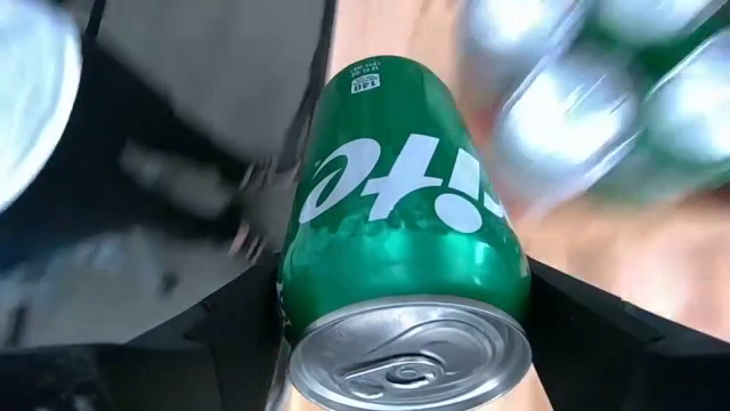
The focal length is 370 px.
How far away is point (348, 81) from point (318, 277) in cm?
8.2

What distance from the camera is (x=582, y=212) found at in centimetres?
42.9

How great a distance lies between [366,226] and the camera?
81mm

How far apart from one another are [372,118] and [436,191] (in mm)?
39

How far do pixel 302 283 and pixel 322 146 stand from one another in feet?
0.162

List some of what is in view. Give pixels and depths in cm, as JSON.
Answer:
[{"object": "green can", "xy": [402, 247], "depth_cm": 7.7}]

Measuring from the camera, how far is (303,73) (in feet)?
1.769

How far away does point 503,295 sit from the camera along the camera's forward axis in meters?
0.078

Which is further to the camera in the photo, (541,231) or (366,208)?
(541,231)

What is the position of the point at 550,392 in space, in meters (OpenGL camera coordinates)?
(0.042, -0.044, -0.086)

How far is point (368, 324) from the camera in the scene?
76 mm

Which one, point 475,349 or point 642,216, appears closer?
point 475,349

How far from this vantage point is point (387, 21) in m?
0.528

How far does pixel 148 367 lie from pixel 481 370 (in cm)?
7.2

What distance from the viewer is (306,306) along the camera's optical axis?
80 millimetres

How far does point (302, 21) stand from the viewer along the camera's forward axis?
1.828 feet

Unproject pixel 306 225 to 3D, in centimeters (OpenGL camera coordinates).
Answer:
(-1.6, -0.5, -9.2)

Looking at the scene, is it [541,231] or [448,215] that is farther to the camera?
[541,231]
